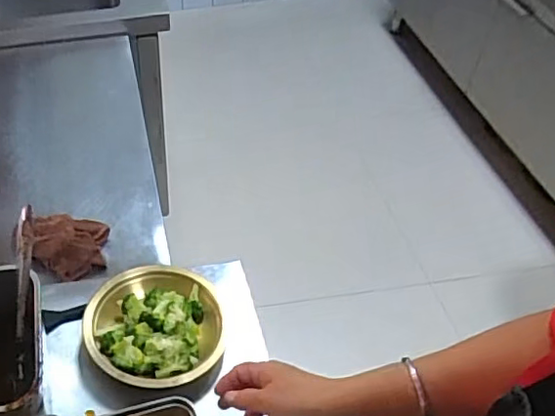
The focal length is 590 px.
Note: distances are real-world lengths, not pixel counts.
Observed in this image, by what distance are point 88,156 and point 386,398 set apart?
69.4cm

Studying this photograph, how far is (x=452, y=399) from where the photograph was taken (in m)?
0.495

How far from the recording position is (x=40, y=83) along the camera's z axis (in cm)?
112.9

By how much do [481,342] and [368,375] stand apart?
0.296 ft

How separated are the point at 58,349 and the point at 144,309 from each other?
0.403 ft

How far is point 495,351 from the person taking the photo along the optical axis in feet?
1.631

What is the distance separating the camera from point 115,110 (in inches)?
43.23

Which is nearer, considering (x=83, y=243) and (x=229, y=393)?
(x=229, y=393)

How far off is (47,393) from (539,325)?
20.36 inches

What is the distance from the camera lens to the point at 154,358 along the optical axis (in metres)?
0.657

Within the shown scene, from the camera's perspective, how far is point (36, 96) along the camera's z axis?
110.1cm

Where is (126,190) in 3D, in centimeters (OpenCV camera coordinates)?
(-24.6, -2.7, 93.8)

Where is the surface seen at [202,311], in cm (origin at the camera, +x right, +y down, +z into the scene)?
(-9.6, 13.0, 73.3)

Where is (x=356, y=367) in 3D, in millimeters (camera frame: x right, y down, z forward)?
(224, 487, 1835)

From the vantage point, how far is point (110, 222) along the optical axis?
88.2 cm

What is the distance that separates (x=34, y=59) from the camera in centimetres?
119.7

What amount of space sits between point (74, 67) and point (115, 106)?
168 mm

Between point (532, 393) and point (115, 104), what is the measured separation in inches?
37.65

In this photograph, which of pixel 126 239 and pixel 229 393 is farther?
pixel 126 239

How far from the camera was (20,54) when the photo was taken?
1.206 meters
